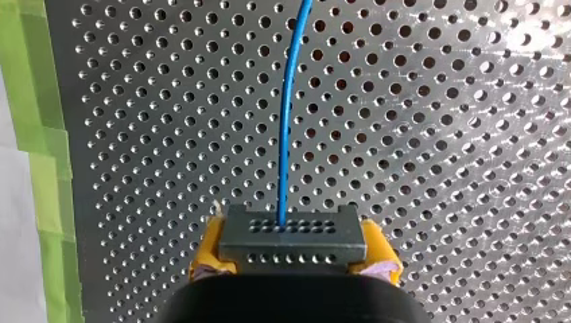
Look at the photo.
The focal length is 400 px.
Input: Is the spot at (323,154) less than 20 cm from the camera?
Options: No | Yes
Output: No
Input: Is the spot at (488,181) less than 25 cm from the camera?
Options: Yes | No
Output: No
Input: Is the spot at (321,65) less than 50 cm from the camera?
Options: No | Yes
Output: Yes
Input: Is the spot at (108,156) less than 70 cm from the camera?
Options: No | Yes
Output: Yes
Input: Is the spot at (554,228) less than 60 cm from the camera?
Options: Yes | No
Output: Yes
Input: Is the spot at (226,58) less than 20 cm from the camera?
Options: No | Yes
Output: No
